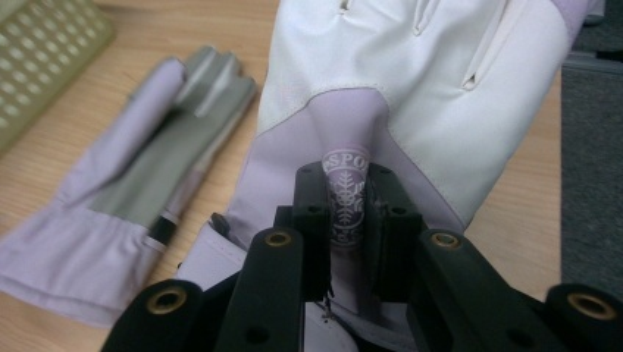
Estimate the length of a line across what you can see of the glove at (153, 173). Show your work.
True size ≈ 21.7 cm
Edges: (37, 305), (240, 76)
Apparent size = √((240 - 37)² + (305 - 76)²) = 306 px
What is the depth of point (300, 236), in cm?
7.2
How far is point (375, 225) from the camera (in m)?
0.082
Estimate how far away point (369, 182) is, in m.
0.094
